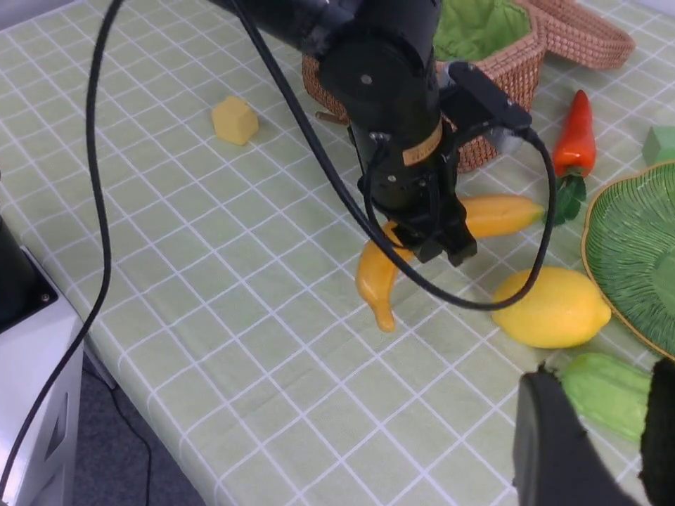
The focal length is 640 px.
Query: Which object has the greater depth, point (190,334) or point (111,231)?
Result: point (111,231)
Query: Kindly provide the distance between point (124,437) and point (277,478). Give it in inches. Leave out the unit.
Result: 42.4
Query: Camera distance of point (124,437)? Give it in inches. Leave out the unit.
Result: 56.4
